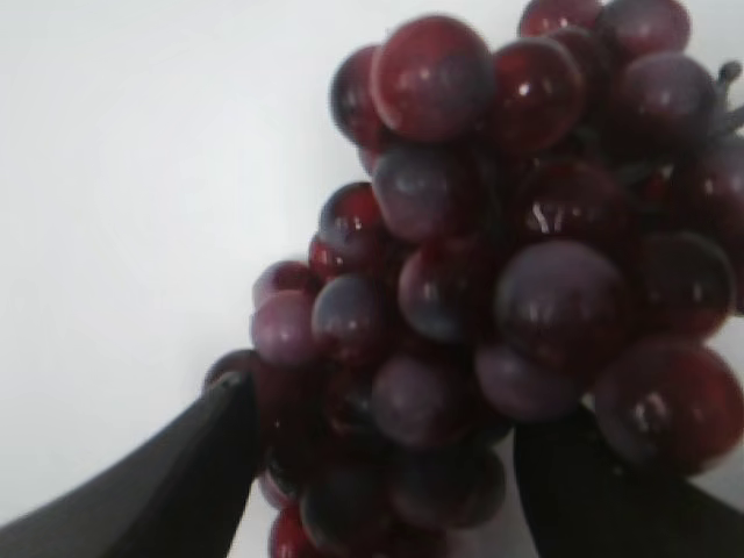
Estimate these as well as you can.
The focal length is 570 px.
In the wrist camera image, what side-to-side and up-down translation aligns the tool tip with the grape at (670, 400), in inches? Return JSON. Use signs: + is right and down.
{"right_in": 1.5, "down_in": -1.1}
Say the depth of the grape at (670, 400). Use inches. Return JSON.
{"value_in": 3.1}
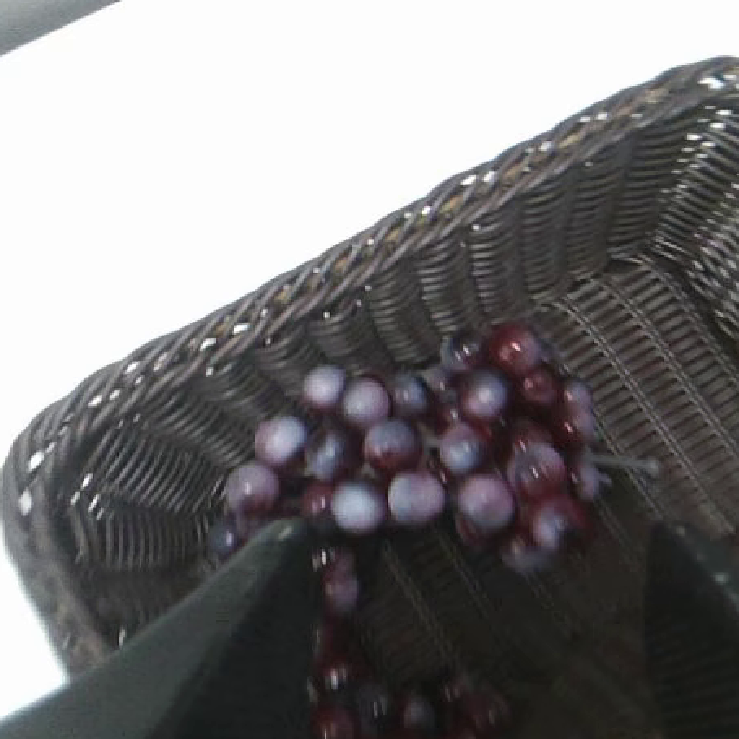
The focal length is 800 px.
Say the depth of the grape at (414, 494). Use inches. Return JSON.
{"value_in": 10.5}
